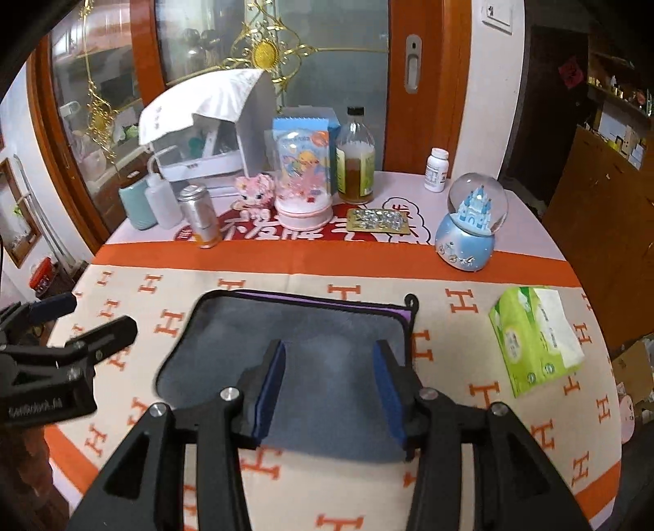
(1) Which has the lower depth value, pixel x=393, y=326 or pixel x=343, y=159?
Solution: pixel x=393, y=326
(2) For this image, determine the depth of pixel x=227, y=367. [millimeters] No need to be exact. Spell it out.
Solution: two hundred sixty-six millimetres
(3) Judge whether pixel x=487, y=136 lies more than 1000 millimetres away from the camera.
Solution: no
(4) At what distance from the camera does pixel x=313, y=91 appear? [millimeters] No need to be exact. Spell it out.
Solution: four hundred ninety millimetres
